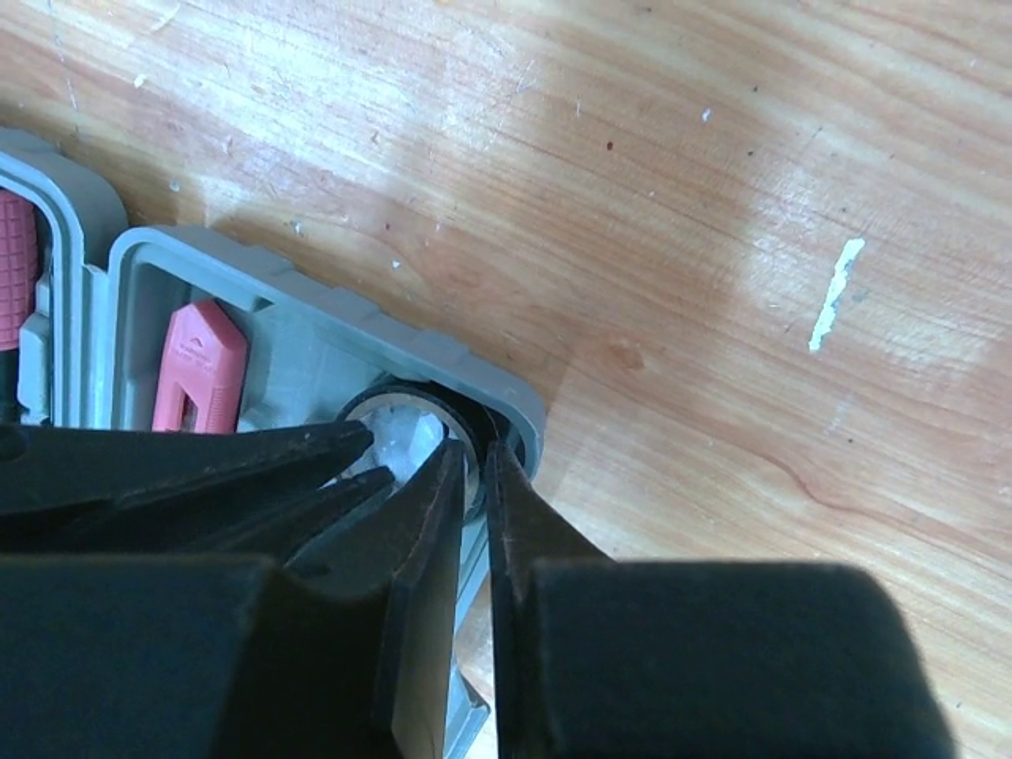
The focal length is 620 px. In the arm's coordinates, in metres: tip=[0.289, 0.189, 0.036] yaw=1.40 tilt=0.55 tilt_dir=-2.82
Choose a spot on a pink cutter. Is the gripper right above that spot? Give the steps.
Pink cutter: at (201, 375)
Where the gripper would land: (501, 415)
Offset right in the image: about -0.085 m
Offset up in the image: about 0.008 m
Image right, in the arm's axes = (cos(yaw), sin(yaw)) = (cos(1.40), sin(1.40)) = (0.170, 0.985)
Image up, in the arm's axes = (-sin(yaw), cos(yaw)) = (-0.985, 0.170)
Move = offset right * image right + offset up * image up = -0.085 * (0.170, 0.985) + 0.008 * (-0.985, 0.170) = (-0.022, -0.082) m
Goal = tip + move = (0.289, 0.189) + (-0.022, -0.082) = (0.267, 0.107) m
Distance to move = sqrt((-0.022)^2 + (-0.082)^2) = 0.085 m
Lined up (within 0.02 m)? 0.085 >= 0.02, so no
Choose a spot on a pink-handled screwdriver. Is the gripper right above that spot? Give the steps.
Pink-handled screwdriver: at (22, 304)
Where the gripper would land: (501, 415)
Offset right in the image: about -0.145 m
Offset up in the image: about 0.024 m
Image right, in the arm's axes = (cos(yaw), sin(yaw)) = (cos(1.40), sin(1.40)) = (0.170, 0.985)
Image up, in the arm's axes = (-sin(yaw), cos(yaw)) = (-0.985, 0.170)
Move = offset right * image right + offset up * image up = -0.145 * (0.170, 0.985) + 0.024 * (-0.985, 0.170) = (-0.048, -0.139) m
Goal = tip + move = (0.289, 0.189) + (-0.048, -0.139) = (0.241, 0.050) m
Distance to move = sqrt((-0.048)^2 + (-0.139)^2) = 0.147 m
Lined up (within 0.02 m)? 0.147 >= 0.02, so no
